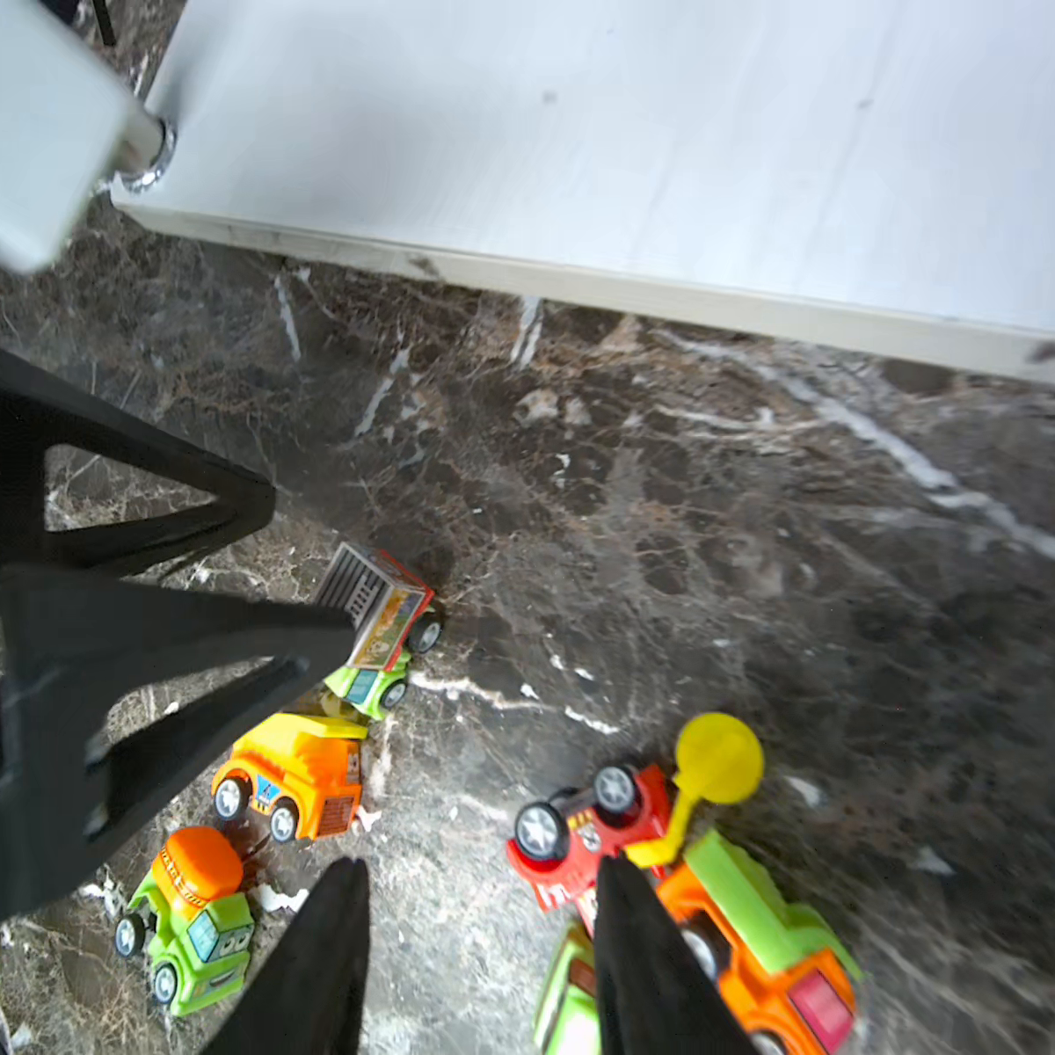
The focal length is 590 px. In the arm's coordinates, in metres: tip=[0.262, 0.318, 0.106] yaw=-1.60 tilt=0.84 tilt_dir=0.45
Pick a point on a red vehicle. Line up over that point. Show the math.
Red vehicle: at (577, 829)
Going straight down, the gripper lands at: (594, 818)
Error right in the image: about -0.004 m
Error up in the image: about -0.003 m
Image right, in the arm's axes = (cos(yaw), sin(yaw)) = (cos(-1.60), sin(-1.60)) = (-0.029, -1.000)
Image up, in the arm's axes = (-sin(yaw), cos(yaw)) = (1.000, -0.029)
Move = error right * image right + error up * image up = -0.004 * (-0.029, -1.000) + (-0.003) * (1.000, -0.029) = (-0.003, 0.004) m
Goal = tip + move = (0.262, 0.318) + (-0.003, 0.004) = (0.259, 0.322) m
Distance to move = sqrt((-0.003)^2 + 0.004^2) = 0.005 m
Lined up before moving (within 0.02 m)? 0.005 < 0.02, so yes
